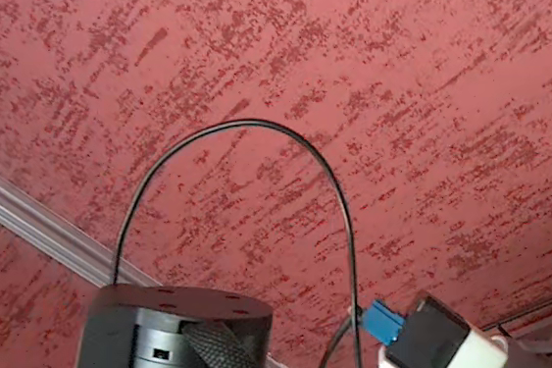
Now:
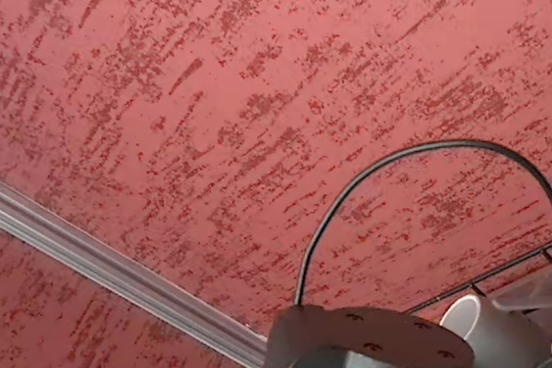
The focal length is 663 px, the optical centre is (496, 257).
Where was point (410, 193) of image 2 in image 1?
[438, 233]
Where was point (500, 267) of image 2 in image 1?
[523, 308]
